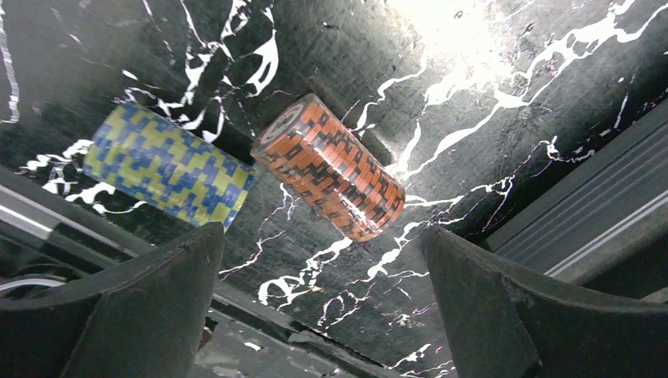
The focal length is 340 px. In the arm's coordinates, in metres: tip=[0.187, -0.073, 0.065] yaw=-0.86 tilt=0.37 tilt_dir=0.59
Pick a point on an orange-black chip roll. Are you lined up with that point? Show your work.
Orange-black chip roll: at (326, 167)
Going straight down, the gripper lands at: (321, 214)
Error right in the image: about 0.003 m
Error up in the image: about 0.026 m
Image right, in the arm's axes = (cos(yaw), sin(yaw)) = (cos(-0.86), sin(-0.86)) = (0.652, -0.758)
Image up, in the arm's axes = (-sin(yaw), cos(yaw)) = (0.758, 0.652)
Move = error right * image right + error up * image up = 0.003 * (0.652, -0.758) + 0.026 * (0.758, 0.652) = (0.022, 0.015) m
Target = tip + move = (0.187, -0.073) + (0.022, 0.015) = (0.209, -0.058) m
Distance to move = sqrt(0.022^2 + 0.015^2) = 0.027 m
Lined up (within 0.02 m)? 0.027 >= 0.02, so no
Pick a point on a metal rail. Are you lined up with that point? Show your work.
Metal rail: at (584, 228)
Going straight down, the gripper lands at: (321, 214)
Error right in the image: about 0.124 m
Error up in the image: about -0.004 m
Image right, in the arm's axes = (cos(yaw), sin(yaw)) = (cos(-0.86), sin(-0.86)) = (0.652, -0.758)
Image up, in the arm's axes = (-sin(yaw), cos(yaw)) = (0.758, 0.652)
Move = error right * image right + error up * image up = 0.124 * (0.652, -0.758) + (-0.004) * (0.758, 0.652) = (0.078, -0.097) m
Target = tip + move = (0.187, -0.073) + (0.078, -0.097) = (0.265, -0.170) m
Distance to move = sqrt(0.078^2 + (-0.097)^2) = 0.124 m
Lined up (within 0.02 m)? 0.124 >= 0.02, so no
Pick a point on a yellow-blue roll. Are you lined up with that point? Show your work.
Yellow-blue roll: at (168, 163)
Going straight down, the gripper lands at: (321, 214)
Error right in the image: about -0.066 m
Error up in the image: about 0.028 m
Image right, in the arm's axes = (cos(yaw), sin(yaw)) = (cos(-0.86), sin(-0.86)) = (0.652, -0.758)
Image up, in the arm's axes = (-sin(yaw), cos(yaw)) = (0.758, 0.652)
Move = error right * image right + error up * image up = -0.066 * (0.652, -0.758) + 0.028 * (0.758, 0.652) = (-0.022, 0.068) m
Target = tip + move = (0.187, -0.073) + (-0.022, 0.068) = (0.165, -0.005) m
Distance to move = sqrt((-0.022)^2 + 0.068^2) = 0.071 m
Lined up (within 0.02 m)? 0.071 >= 0.02, so no
